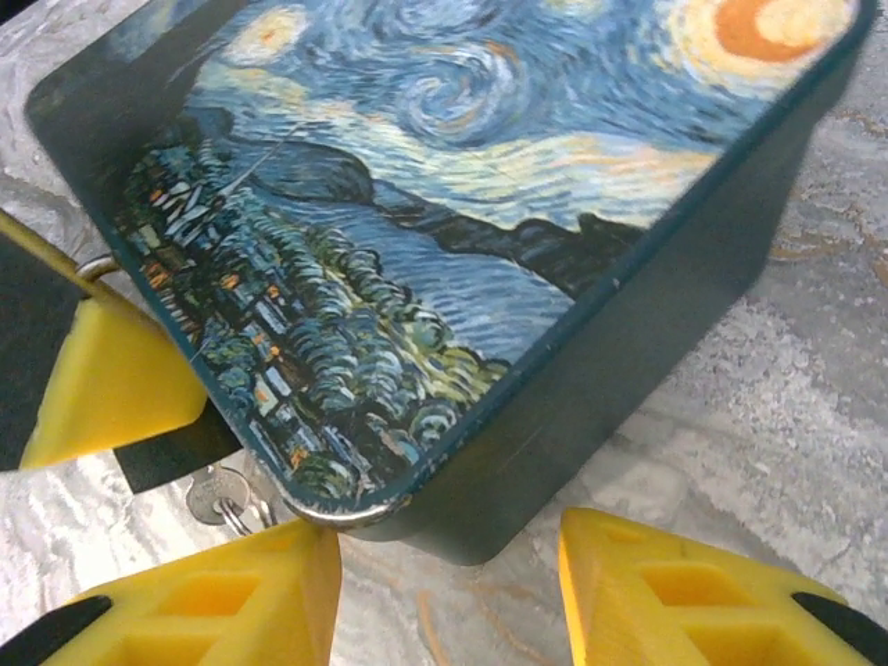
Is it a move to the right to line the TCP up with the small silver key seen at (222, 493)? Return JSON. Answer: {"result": false}
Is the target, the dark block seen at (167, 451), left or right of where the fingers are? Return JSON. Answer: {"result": "left"}
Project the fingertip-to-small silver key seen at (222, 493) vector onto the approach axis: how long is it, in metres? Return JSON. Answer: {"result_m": 0.065}
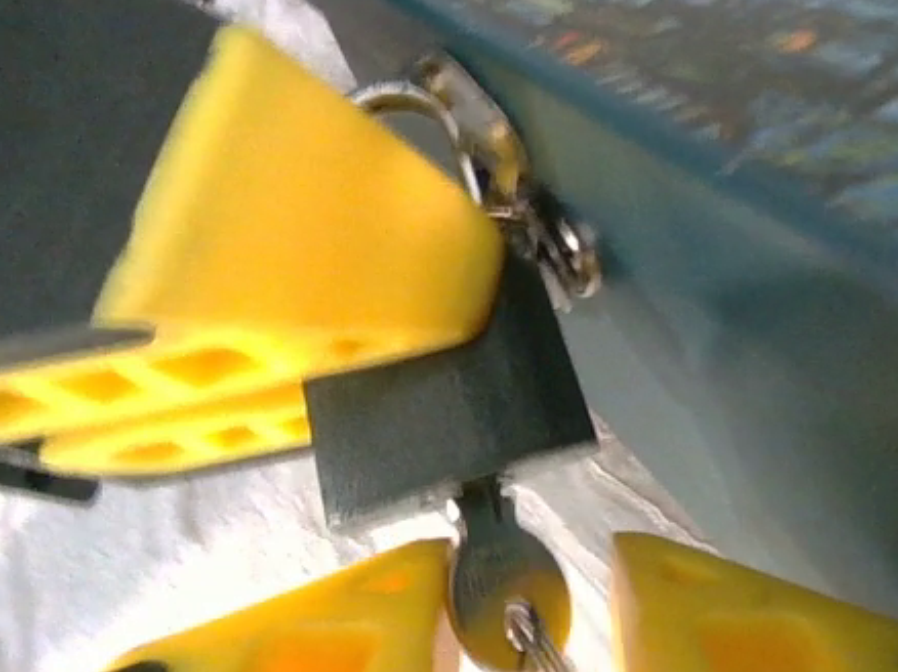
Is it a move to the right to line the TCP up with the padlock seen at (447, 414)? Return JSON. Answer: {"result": false}
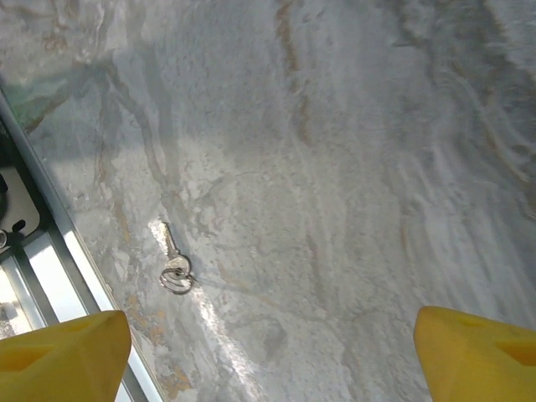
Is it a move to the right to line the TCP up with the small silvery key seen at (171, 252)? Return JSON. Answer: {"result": false}
